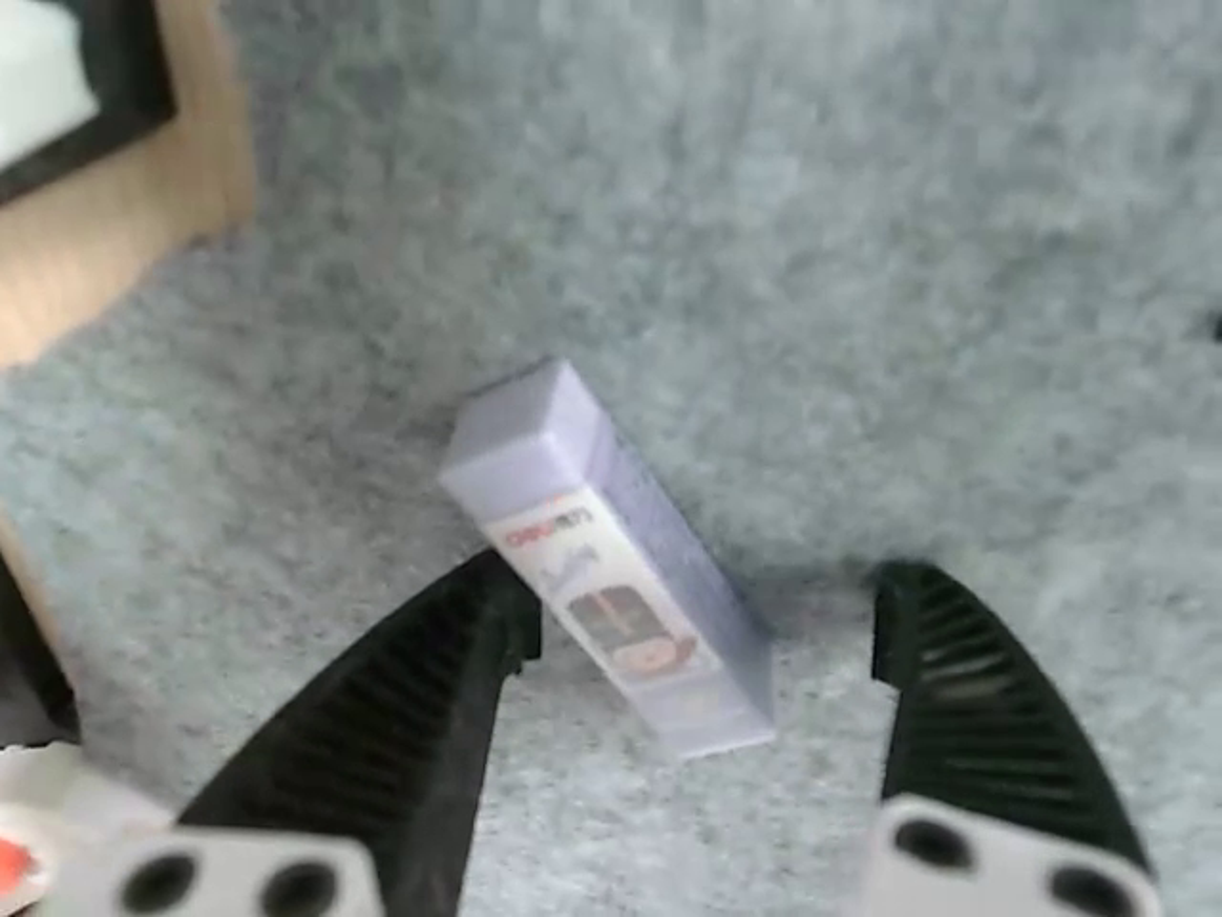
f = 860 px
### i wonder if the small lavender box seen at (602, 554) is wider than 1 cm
yes

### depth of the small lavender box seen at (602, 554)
111 mm

